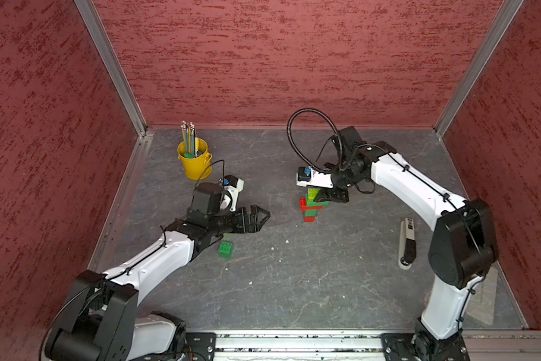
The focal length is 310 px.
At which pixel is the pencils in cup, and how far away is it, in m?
(189, 138), 1.008 m
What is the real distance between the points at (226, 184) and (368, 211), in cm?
48.2
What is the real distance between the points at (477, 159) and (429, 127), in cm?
26.2
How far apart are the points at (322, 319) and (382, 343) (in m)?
0.150
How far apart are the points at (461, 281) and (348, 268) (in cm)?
41.6
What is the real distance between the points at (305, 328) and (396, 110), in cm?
82.7
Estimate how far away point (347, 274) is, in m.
0.879
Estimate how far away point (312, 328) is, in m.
0.789
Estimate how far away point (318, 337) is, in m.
0.788
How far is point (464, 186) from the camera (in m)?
1.128
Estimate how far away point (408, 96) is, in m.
1.142
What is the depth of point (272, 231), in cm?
95.1
